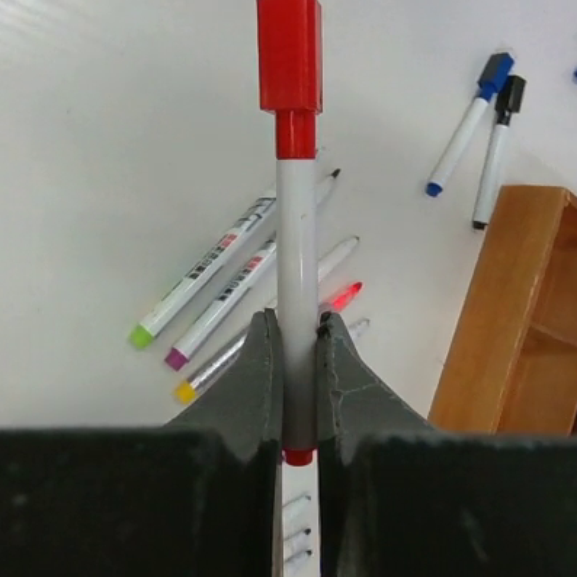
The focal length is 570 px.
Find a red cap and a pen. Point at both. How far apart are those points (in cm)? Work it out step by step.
Red cap: at (289, 16), depth ≈ 11.6 cm
Pen: at (512, 95), depth ≈ 37.0 cm
Gap across the image ≈ 14.8 cm
Depth gap = 37.0 − 11.6 = 25.4 cm
Straight-line distance = √(gap across the image² + depth gap²) = √(14.8² + 25.4²) = 29.4 cm
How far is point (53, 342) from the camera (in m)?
0.242
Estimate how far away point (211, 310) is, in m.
0.275
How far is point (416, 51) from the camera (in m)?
0.335
